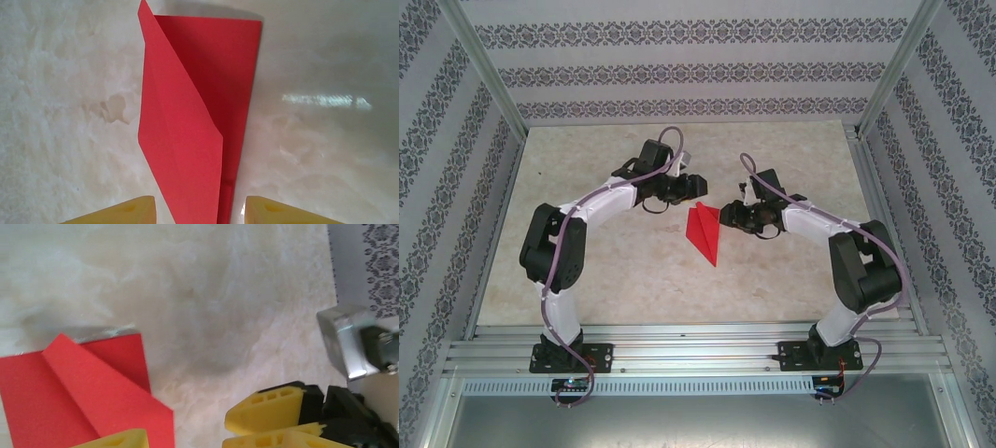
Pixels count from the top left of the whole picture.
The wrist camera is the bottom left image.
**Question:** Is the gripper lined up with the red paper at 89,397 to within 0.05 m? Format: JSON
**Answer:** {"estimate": false}

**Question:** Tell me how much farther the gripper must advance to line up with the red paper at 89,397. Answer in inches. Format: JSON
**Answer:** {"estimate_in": 3}

